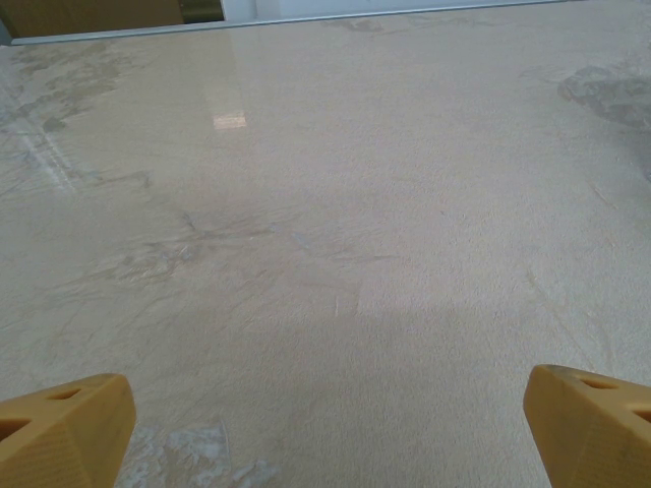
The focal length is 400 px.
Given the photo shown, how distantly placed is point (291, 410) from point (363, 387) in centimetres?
3.0

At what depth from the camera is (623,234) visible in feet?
0.654

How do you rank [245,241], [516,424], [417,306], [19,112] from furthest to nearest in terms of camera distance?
[19,112] → [245,241] → [417,306] → [516,424]

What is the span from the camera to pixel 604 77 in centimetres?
28.8

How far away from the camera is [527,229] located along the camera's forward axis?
204mm

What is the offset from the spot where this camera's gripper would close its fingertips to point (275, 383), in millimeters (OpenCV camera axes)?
(-20, 23, 67)

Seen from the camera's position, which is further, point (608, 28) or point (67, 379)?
point (608, 28)

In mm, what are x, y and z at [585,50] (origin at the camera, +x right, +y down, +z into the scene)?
(210, -152, 312)

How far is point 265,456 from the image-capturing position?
0.144m

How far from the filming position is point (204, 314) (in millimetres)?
181

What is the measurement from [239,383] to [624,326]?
16.5 cm

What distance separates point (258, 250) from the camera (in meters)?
0.203

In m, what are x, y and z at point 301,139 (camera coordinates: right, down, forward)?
(-0.013, -0.066, 0.257)

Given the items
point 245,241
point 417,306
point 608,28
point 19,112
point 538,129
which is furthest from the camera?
point 608,28

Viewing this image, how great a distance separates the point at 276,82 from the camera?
302 mm

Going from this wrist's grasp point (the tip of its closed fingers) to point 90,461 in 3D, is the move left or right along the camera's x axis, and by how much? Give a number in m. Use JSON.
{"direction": "left", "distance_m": 0.048}

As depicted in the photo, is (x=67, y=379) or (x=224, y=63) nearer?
(x=67, y=379)

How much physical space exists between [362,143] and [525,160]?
0.098m

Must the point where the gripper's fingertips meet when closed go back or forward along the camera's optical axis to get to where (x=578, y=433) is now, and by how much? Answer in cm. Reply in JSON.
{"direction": "back", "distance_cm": 1.8}

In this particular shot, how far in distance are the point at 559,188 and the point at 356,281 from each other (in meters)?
0.131

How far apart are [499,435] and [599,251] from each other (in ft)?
0.357

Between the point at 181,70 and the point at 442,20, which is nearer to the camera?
the point at 181,70

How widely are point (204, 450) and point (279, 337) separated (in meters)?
0.051

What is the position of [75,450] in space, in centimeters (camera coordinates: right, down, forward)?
(-4.7, 4.0, 7.5)

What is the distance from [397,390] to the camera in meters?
0.156

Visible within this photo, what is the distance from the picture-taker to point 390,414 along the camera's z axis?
0.151 metres

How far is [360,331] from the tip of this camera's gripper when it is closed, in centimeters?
8.1
